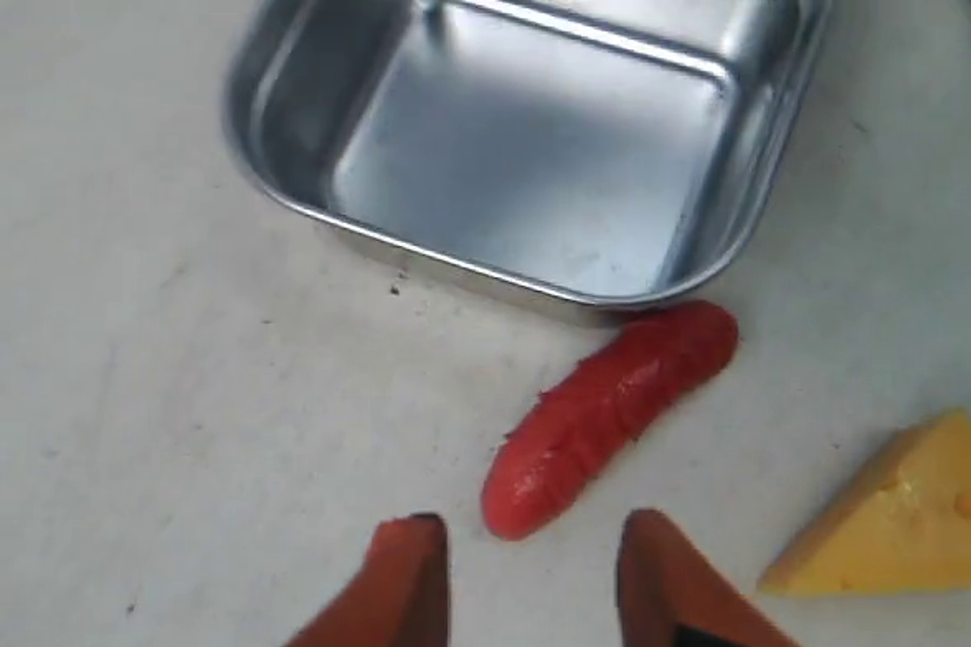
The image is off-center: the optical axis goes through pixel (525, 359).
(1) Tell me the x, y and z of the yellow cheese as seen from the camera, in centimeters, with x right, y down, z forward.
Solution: 10.5, 4.1, 21.2
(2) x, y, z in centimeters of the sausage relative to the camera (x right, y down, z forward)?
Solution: 4.3, -0.2, 23.5
